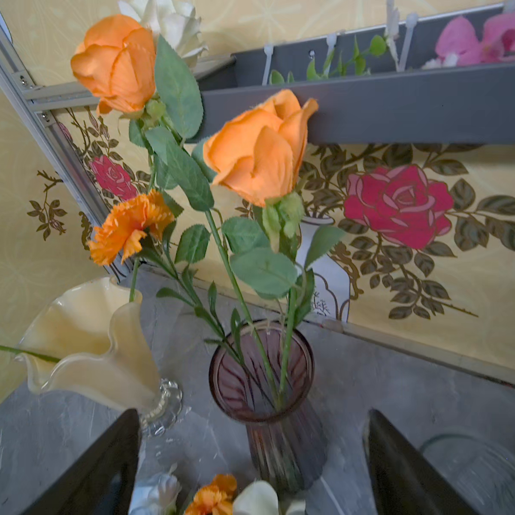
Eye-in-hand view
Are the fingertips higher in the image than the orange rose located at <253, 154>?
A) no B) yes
A) no
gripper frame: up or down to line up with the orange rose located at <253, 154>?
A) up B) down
A) up
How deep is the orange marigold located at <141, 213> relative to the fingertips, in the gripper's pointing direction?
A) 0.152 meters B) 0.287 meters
A) 0.152 meters
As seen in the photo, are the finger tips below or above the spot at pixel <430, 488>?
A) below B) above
B) above
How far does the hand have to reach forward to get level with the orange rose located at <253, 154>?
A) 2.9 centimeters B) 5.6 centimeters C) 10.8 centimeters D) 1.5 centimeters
C) 10.8 centimeters
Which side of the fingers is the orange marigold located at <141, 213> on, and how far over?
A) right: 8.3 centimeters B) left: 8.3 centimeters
B) left: 8.3 centimeters
